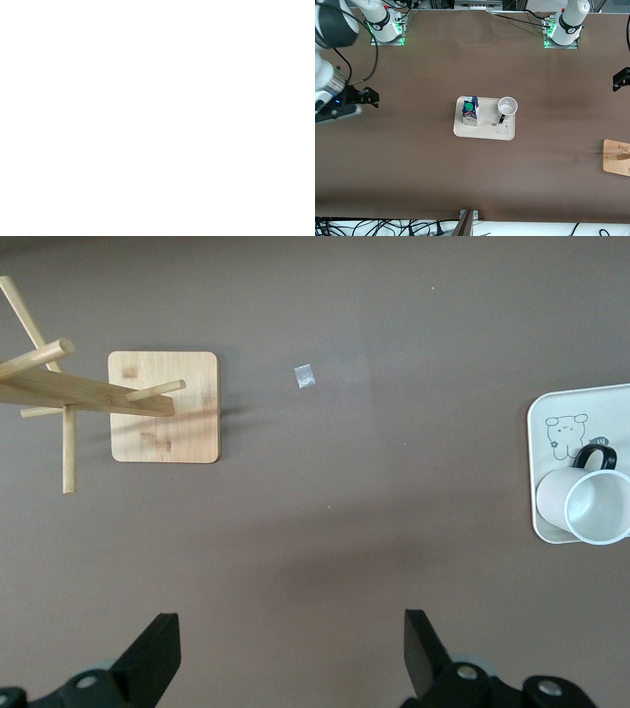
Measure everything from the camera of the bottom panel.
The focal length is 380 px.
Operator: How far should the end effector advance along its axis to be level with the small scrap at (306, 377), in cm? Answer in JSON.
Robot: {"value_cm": 40.2}
